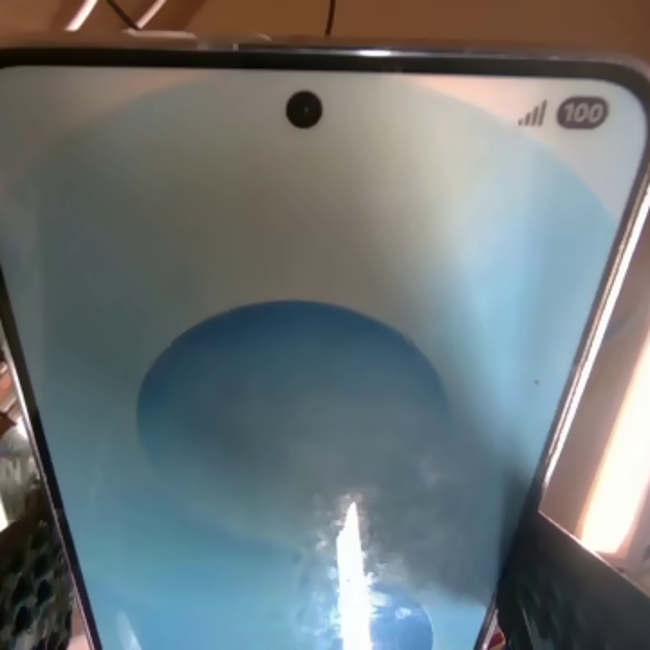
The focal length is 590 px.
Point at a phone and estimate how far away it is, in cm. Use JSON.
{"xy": [306, 232], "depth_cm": 6.7}
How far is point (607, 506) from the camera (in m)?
1.702
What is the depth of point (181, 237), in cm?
6.8
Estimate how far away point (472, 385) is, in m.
0.076
